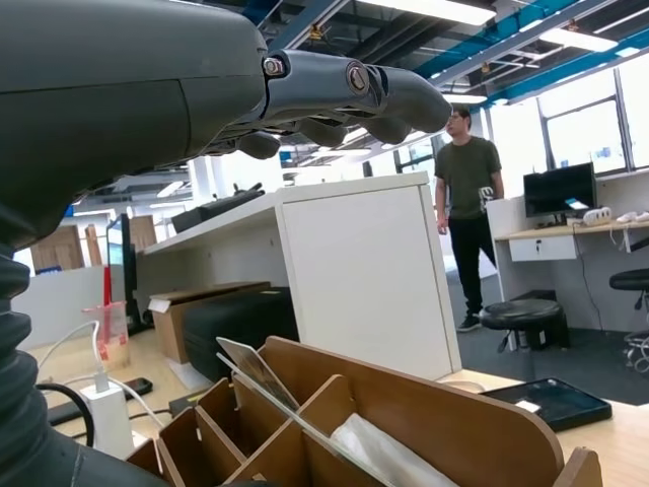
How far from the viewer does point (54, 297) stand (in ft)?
4.795

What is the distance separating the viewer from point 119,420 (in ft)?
1.318

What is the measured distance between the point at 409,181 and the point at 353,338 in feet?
0.636

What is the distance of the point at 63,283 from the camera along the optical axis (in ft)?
4.843

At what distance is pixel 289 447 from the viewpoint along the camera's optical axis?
173mm

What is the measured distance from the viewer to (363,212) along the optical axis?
481 millimetres

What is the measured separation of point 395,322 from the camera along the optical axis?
490 millimetres

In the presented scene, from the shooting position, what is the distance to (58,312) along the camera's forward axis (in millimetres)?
1462

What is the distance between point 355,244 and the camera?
1.551ft

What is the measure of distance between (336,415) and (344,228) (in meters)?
0.299

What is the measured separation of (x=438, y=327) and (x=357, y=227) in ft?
0.522

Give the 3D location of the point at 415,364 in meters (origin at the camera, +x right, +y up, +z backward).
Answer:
(0.103, -0.138, -0.497)

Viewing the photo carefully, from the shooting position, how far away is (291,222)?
1.435 ft

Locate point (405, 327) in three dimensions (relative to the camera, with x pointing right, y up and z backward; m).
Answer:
(0.091, -0.095, -0.496)

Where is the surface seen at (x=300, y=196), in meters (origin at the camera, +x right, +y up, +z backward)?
(-0.024, 0.048, -0.446)
